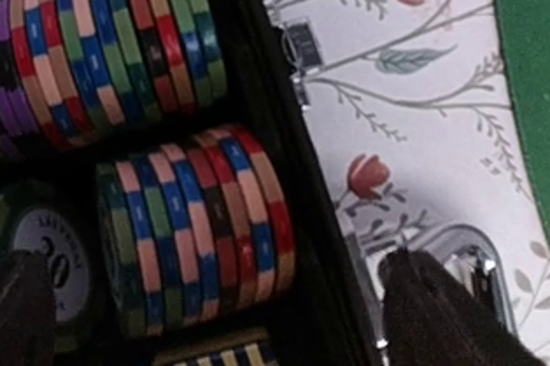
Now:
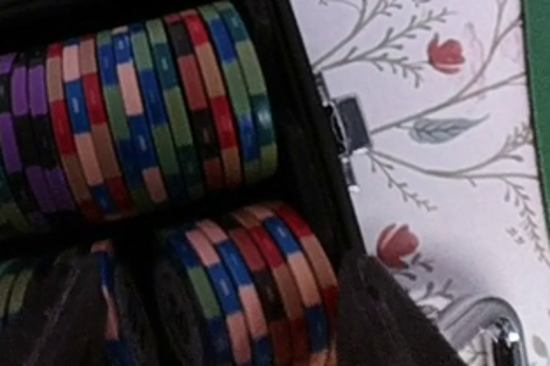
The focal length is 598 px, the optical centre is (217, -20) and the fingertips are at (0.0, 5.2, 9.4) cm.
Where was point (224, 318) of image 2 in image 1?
[173, 235]
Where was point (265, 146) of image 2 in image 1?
[212, 62]
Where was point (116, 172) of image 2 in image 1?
[73, 92]
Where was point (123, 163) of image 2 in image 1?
[79, 82]
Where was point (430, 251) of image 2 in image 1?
[401, 181]
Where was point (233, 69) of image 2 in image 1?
out of view
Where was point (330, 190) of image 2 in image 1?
[281, 107]
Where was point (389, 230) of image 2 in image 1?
[359, 160]
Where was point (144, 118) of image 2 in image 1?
[96, 38]
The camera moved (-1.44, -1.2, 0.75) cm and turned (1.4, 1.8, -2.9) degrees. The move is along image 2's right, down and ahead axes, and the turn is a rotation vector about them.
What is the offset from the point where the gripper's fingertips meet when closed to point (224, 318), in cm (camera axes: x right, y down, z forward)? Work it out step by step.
Match in image 1: (173, 235)
Lens distortion: large, but it has little effect on this depth
Without the rotation = (173, 235) rotated by (-1.4, -1.8, 2.9) degrees = (140, 250)
Parallax in x = 140 - 224 = -84 px
Pixels from centre = 140 - 217 = -77 px
Depth = (focal length × move right - pixels from centre × move ahead) / parallax = (598 × (-1.44) - (-77) × 0.75) / (-84) = (-861.12 - (-57.75)) / (-84) = -803.37 / (-84) = 9.6 cm
Right of the camera ≈ 0.1 cm
Down from the camera ≈ 6.1 cm
Offset = (right, down, depth) - fingertips = (0.1, 6.1, 9.6) - (0.0, 5.2, 9.4) = (0.1, 0.9, 0.2) cm
Is that point where the fingertips would close? yes
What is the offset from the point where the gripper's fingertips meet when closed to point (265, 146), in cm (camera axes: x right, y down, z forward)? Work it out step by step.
Match in image 1: (212, 62)
Lens distortion: small
Without the rotation = (212, 62) rotated by (-1.4, -1.8, 2.9) degrees = (189, 76)
Parallax in x = 189 - 265 = -76 px
Pixels from centre = 189 - 217 = -28 px
Depth = (focal length × move right - pixels from centre × move ahead) / parallax = (598 × (-1.44) - (-28) × 0.75) / (-76) = (-861.12 - (-21)) / (-76) = -840.12 / (-76) = 11.1 cm
Right of the camera = (x - centre x) × depth / focal length = (265 - 217) × 11.1 / 598 = 0.9 cm
Down from the camera = (y - centre y) × depth / focal length = (146 - (-20)) × 11.1 / 598 = 3.1 cm
Offset = (right, down, depth) - fingertips = (0.9, 3.1, 11.1) - (0.0, 5.2, 9.4) = (0.9, -2.1, 1.7) cm
Is that point where the fingertips would close? no
